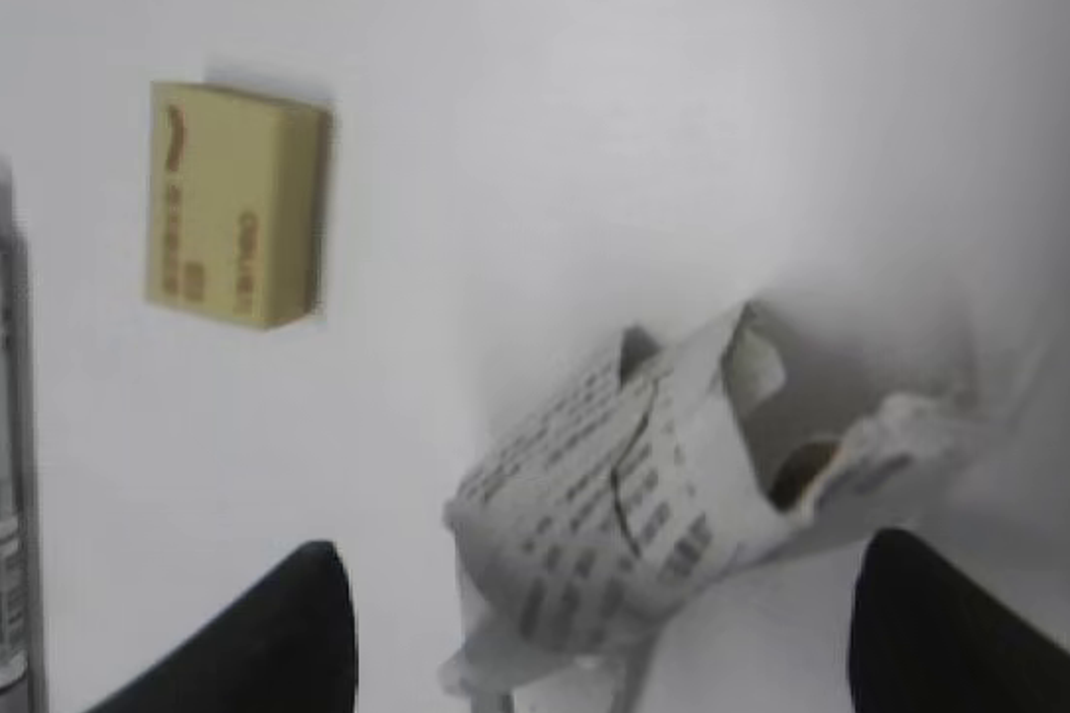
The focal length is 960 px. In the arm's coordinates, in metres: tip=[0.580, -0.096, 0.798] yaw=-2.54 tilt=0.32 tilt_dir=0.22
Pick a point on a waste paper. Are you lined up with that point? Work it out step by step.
Waste paper: at (661, 501)
Going straight down, the gripper lands at: (604, 610)
Error right in the picture: about 0.010 m
Error up in the picture: about 0.021 m
Picture right, in the arm's axes = (cos(yaw), sin(yaw)) = (cos(-2.54), sin(-2.54)) = (-0.824, -0.566)
Picture up, in the arm's axes = (-sin(yaw), cos(yaw)) = (0.566, -0.824)
Move = error right * picture right + error up * picture up = 0.010 * (-0.824, -0.566) + 0.021 * (0.566, -0.824) = (0.004, -0.023) m
Target = tip + move = (0.580, -0.096) + (0.004, -0.023) = (0.584, -0.119) m
Distance to move = sqrt(0.004^2 + (-0.023)^2) = 0.023 m
Lined up (within 0.02 m)? 0.023 >= 0.02, so no
